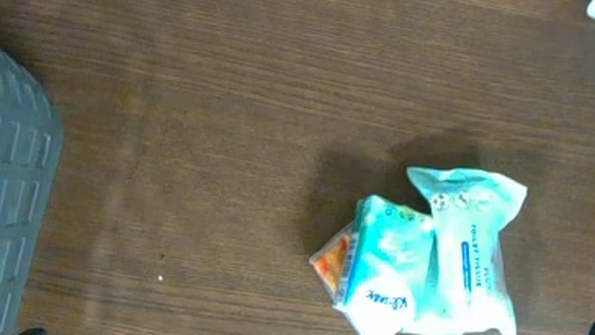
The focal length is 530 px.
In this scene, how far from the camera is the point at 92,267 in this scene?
1.282ft

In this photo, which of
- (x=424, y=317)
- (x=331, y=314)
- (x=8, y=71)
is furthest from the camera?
(x=331, y=314)

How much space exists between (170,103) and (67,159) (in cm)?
8.6

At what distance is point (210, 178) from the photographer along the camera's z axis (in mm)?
394

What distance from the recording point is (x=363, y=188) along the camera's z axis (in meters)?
0.390

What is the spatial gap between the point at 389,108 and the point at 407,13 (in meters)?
0.075

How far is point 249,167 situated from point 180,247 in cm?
7.6

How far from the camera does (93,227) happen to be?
393 mm

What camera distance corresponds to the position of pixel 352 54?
0.399 metres

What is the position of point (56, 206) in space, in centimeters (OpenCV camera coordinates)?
(-17.6, 2.9, 39.5)

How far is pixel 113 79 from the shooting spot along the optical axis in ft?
1.318

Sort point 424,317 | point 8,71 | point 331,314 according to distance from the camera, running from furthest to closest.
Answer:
point 331,314 → point 424,317 → point 8,71

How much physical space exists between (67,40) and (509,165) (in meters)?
0.344

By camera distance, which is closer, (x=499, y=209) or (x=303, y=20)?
(x=499, y=209)

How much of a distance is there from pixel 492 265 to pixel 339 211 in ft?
0.371

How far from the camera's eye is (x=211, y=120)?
0.397 metres

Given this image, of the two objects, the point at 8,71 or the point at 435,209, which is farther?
the point at 435,209

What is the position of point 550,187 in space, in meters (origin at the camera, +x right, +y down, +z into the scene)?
(0.188, 0.015, 0.386)

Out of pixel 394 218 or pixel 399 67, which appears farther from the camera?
pixel 399 67

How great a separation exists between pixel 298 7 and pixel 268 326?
237mm

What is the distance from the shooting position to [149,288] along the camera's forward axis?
1.275 feet

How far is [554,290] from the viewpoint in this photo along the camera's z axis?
0.380 m

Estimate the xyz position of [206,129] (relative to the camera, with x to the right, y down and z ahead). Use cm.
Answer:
(-6.7, -2.8, 39.7)
